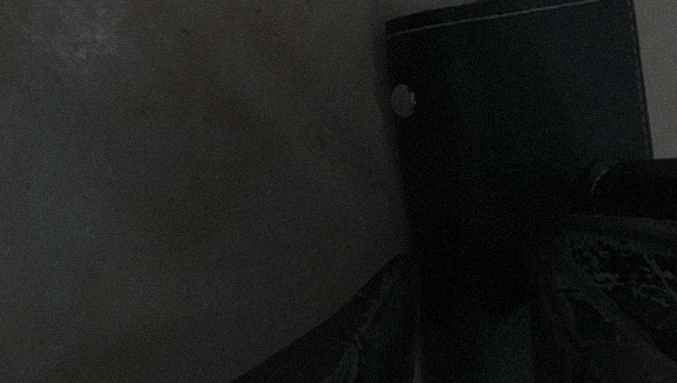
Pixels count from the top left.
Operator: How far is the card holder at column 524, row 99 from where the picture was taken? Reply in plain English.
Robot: It's 5.8 inches away.
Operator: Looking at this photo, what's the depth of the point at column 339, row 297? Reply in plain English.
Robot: 5.8 inches or so.
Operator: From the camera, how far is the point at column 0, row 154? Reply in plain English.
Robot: Its depth is about 4.4 inches.
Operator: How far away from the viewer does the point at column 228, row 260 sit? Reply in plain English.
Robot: Roughly 5.2 inches from the viewpoint.
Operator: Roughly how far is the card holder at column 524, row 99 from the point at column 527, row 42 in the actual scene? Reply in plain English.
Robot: roughly 0.5 inches
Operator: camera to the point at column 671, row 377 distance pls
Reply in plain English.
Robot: Depth: 3.1 inches.
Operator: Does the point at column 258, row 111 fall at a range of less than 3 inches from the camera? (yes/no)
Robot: No
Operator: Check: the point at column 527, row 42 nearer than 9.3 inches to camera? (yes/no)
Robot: Yes
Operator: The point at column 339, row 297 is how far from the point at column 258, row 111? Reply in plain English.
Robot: Estimated: 1.6 inches.
